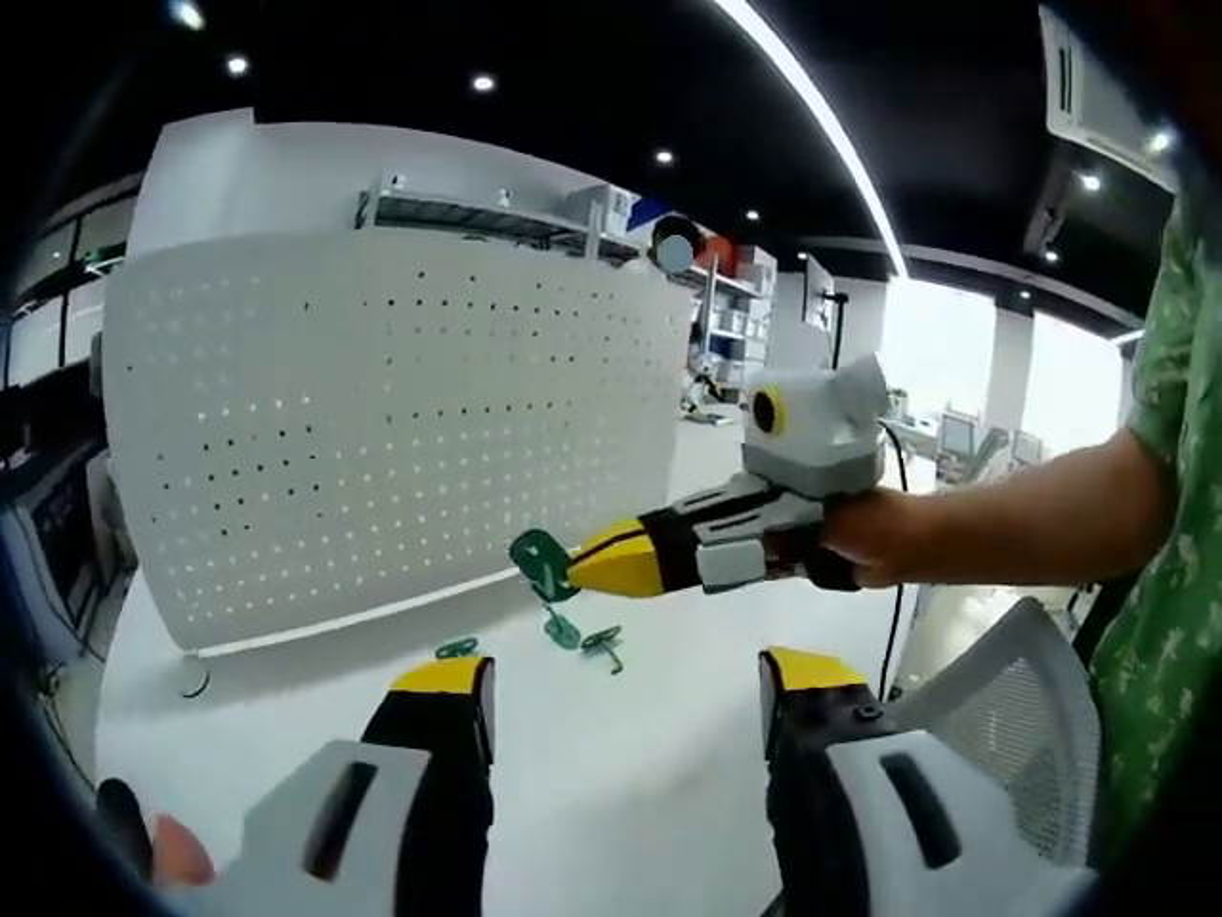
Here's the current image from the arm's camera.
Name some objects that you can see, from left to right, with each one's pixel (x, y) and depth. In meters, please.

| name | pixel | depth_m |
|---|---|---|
| metal shelf | [392, 209] | 1.680 |
| computer monitor | [957, 432] | 2.767 |

